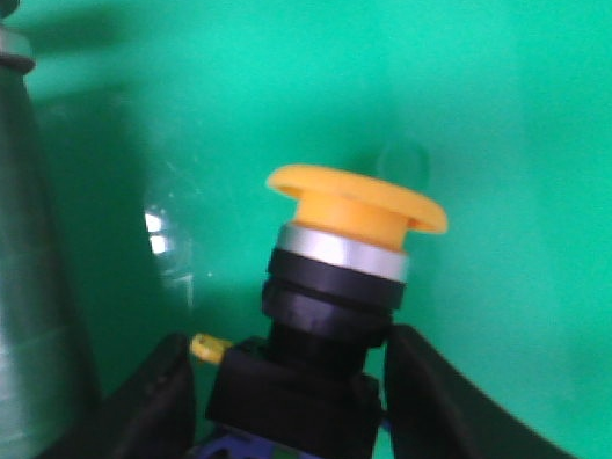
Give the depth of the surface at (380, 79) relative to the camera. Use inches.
6.6 in
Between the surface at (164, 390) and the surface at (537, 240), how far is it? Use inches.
4.9 in
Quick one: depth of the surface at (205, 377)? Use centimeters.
15.2 cm
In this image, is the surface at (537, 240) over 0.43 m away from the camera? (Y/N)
N
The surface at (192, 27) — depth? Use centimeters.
15.7 cm
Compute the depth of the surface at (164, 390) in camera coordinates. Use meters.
0.097 m
